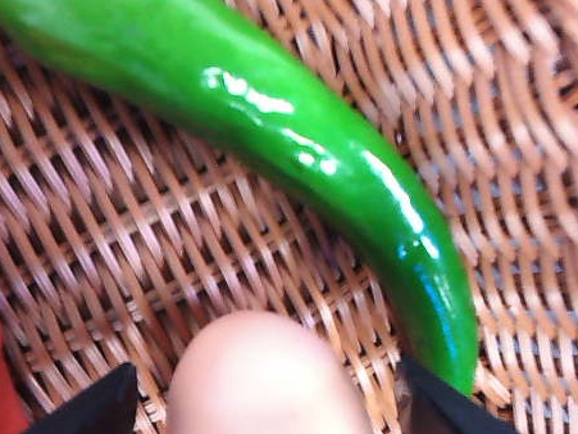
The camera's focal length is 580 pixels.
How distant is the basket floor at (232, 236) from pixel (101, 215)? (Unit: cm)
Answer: roughly 3.3 cm
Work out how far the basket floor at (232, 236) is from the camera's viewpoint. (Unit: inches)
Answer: 5.8 in or so.
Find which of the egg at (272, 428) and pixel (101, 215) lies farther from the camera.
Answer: It would be pixel (101, 215).
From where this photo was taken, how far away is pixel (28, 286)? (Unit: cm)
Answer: 13.6 cm, roughly.
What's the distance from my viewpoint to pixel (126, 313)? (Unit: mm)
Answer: It's roughly 142 mm from the lens.
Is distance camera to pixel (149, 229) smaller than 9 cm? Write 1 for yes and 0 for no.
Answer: 0
